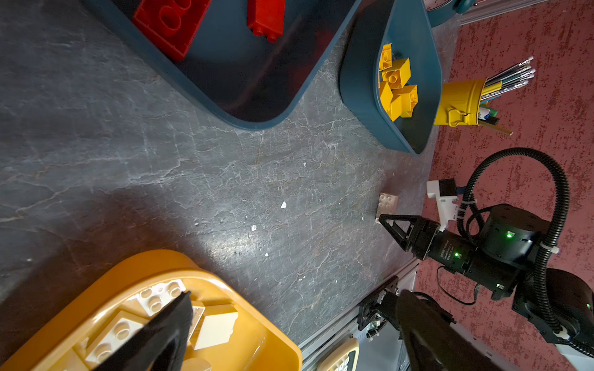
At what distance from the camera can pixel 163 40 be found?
0.14m

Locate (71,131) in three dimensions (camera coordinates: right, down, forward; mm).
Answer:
(-146, -32, 136)

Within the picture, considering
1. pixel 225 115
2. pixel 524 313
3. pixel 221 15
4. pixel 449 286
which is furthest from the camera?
pixel 449 286

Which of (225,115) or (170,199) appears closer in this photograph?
(225,115)

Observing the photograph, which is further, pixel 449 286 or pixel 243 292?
pixel 449 286

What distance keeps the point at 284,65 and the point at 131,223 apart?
0.620 ft

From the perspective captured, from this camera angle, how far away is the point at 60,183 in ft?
0.45

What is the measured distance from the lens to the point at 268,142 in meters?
0.24

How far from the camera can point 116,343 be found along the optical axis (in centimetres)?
16.2

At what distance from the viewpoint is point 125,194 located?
16.1 centimetres

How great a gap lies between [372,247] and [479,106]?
357 millimetres

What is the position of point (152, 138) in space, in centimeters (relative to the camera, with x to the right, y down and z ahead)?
(-11.3, -3.4, 16.6)

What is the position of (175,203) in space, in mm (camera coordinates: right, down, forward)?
(-106, 16, 185)

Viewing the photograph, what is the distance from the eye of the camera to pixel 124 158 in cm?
15.6

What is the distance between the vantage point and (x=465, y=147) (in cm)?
65.7

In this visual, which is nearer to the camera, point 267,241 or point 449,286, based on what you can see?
point 267,241

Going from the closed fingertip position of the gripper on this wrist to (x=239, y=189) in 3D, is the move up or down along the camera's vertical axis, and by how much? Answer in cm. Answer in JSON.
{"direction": "up", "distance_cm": 4.6}

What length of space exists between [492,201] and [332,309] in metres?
0.58

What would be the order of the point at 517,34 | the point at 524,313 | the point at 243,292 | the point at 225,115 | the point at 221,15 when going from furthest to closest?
the point at 517,34 → the point at 524,313 → the point at 243,292 → the point at 221,15 → the point at 225,115

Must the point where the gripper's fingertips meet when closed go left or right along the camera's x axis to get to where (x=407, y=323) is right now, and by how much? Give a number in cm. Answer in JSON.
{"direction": "right", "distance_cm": 4.7}

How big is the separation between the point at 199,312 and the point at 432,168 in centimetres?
79.2

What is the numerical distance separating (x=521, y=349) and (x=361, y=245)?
60.2 cm

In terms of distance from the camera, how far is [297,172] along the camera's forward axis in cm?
27.9

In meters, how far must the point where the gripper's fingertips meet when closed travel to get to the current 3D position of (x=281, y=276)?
0.21

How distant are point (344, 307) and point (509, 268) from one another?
0.28m

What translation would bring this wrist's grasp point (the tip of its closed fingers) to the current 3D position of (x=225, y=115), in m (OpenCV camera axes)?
(-0.044, -0.092, 0.041)

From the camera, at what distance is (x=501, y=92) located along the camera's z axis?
0.43 meters
